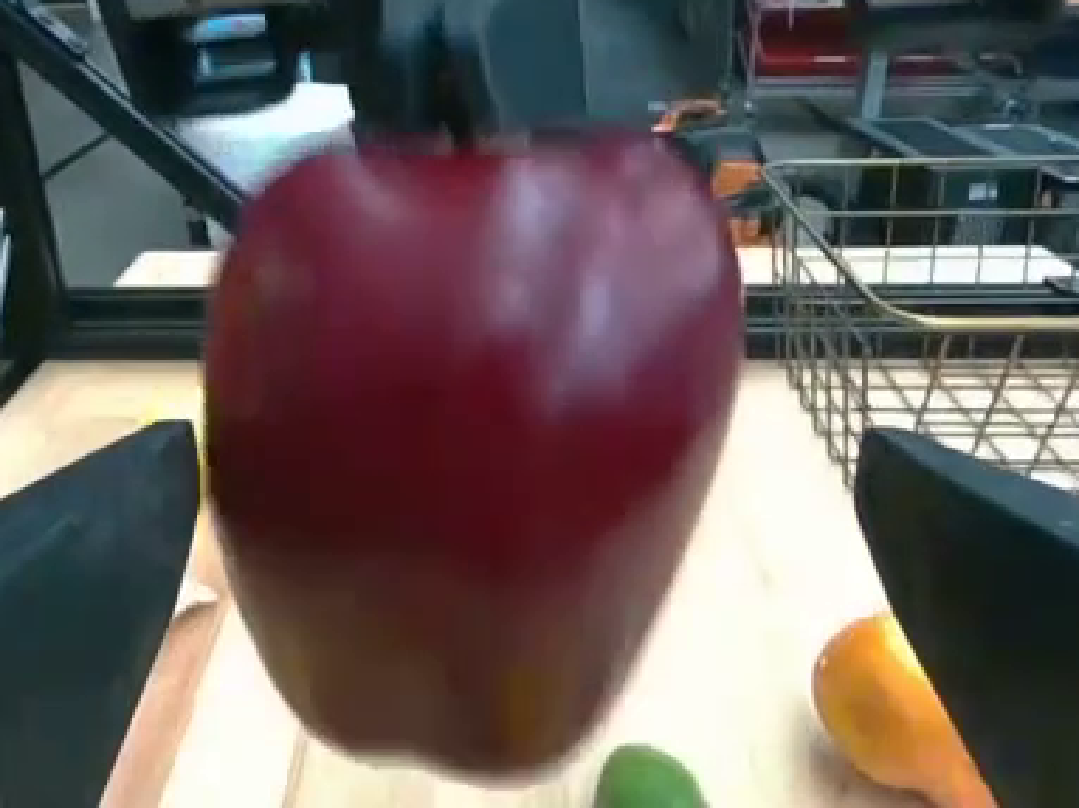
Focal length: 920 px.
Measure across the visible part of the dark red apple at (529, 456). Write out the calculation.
Actual size ≈ 5.7 cm
Endpoints: (209, 456), (716, 456)
Size in the image = 716 - 209 = 507 px
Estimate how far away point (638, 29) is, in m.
0.153
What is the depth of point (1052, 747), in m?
0.078
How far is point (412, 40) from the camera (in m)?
0.103
